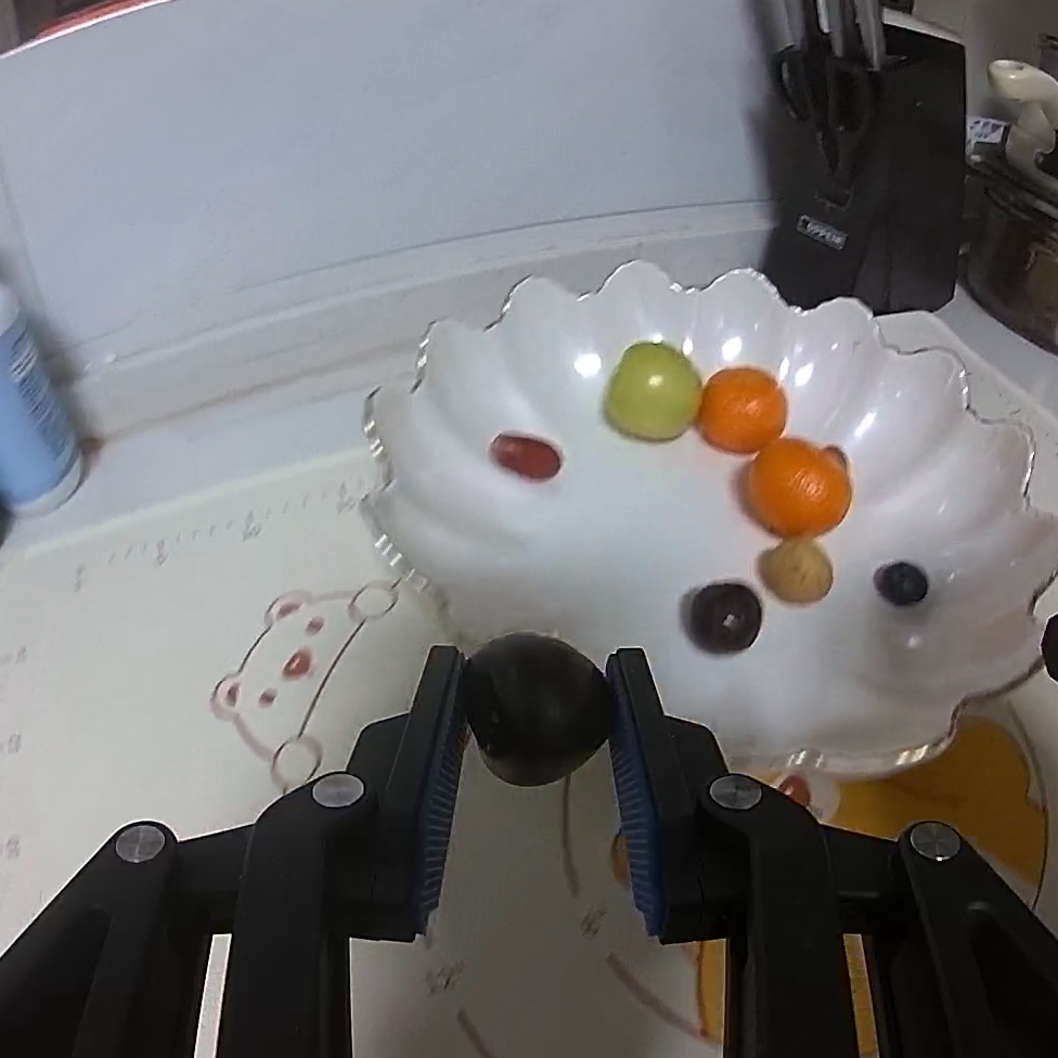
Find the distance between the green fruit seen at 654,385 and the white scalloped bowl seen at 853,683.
0.163 m
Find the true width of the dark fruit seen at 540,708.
0.025 m
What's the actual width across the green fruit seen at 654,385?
0.044 m
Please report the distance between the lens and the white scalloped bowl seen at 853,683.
0.227 m
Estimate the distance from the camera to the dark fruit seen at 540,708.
0.107 m
